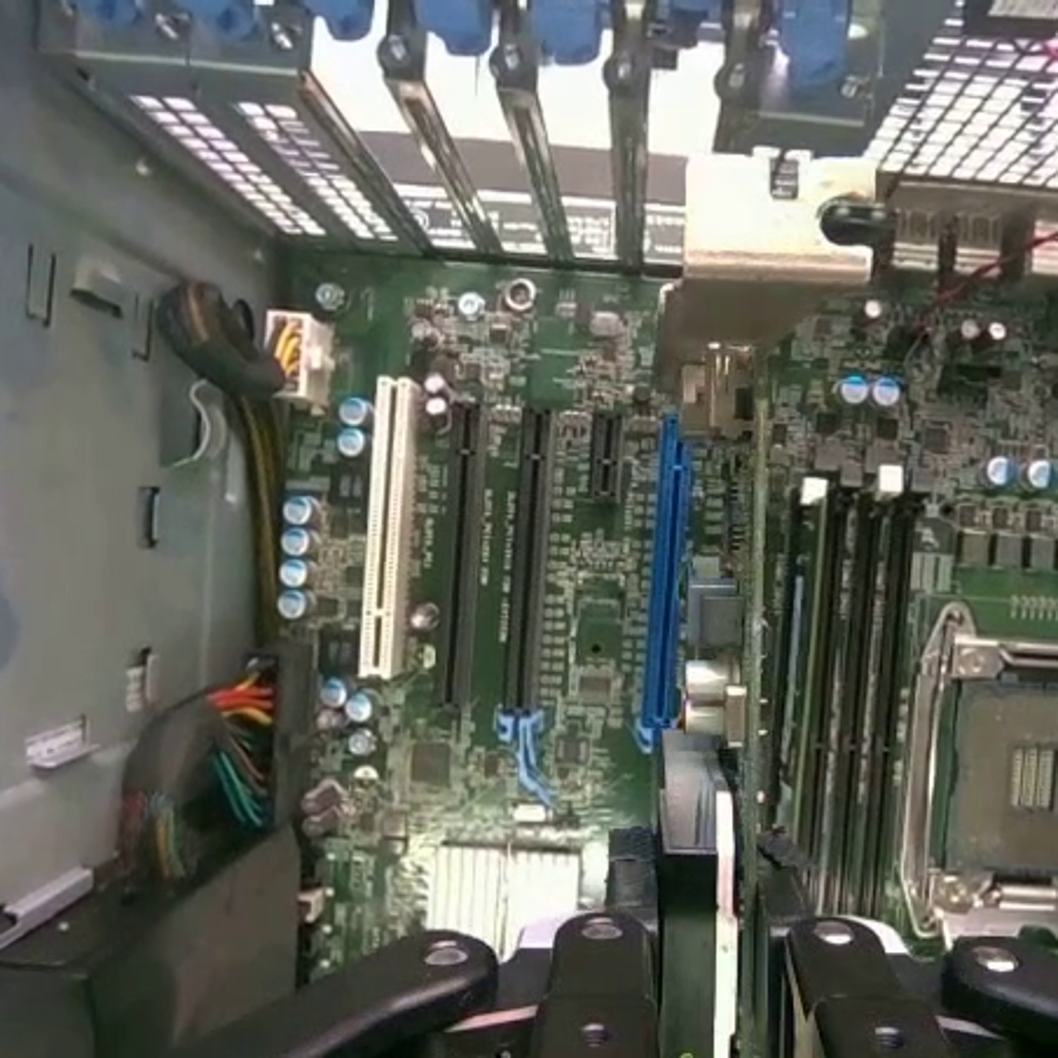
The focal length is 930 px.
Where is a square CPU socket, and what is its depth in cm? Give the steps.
Position in the image: (1038, 747)
Edge pixels: (1033, 684), (1033, 876)
Size in the image = 876 - 684 = 192 px
Physical size ≈ 5.9 cm
Depth = focal length * physical size / size in the image = 930 * 5.9 / 192 = 28.6 cm
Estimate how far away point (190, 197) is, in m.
0.219
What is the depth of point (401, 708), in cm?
27.4
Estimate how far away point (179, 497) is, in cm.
22.8
